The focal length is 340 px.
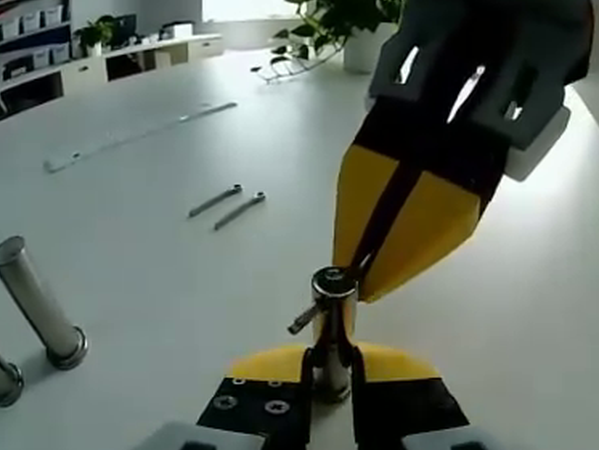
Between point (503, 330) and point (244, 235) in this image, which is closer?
point (503, 330)

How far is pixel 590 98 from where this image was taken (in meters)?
1.498

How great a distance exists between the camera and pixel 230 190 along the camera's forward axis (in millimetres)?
264

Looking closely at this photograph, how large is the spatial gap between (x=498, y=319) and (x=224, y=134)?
1.119 ft

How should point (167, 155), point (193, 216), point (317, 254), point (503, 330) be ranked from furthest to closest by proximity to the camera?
point (167, 155) → point (193, 216) → point (317, 254) → point (503, 330)

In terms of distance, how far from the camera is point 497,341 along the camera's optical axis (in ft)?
0.469

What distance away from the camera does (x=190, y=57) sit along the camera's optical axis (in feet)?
9.074

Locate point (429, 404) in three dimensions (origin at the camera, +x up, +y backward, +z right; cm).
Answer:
(-4.6, -7.2, 3.1)

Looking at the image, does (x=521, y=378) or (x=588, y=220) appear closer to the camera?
(x=521, y=378)

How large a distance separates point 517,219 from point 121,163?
1.244ft

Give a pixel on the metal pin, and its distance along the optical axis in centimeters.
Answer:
[334, 336], 10.2 centimeters

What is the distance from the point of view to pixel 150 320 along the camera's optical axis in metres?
0.160

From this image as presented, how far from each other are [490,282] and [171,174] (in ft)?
0.897

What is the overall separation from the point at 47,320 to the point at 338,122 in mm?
378

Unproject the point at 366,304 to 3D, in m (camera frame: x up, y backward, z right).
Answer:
(-0.041, -0.171, 0.034)

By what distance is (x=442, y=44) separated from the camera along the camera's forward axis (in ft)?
0.362

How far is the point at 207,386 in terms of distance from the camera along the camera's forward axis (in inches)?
5.21

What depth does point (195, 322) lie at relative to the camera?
0.162 m
